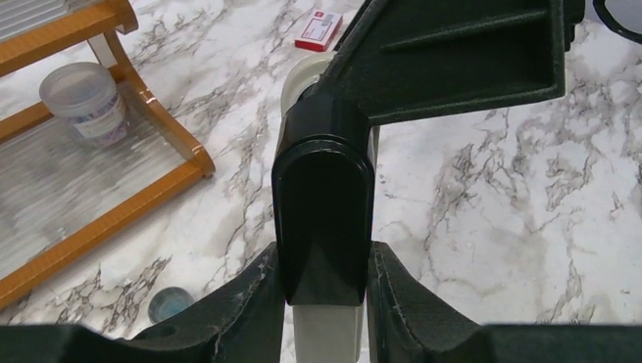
A string stretched from the spot at (217, 328) to the spot at (614, 47) would measure 24.4 inches.
Looking through the camera, the spot at (40, 179) is about 16.4 inches away.
The spot at (154, 66) is at a depth of 20.3 inches.
A straight line from the spot at (601, 196) to the spot at (577, 220) would be 1.6 inches long.
The spot at (614, 47) appears at a camera distance of 20.3 inches.
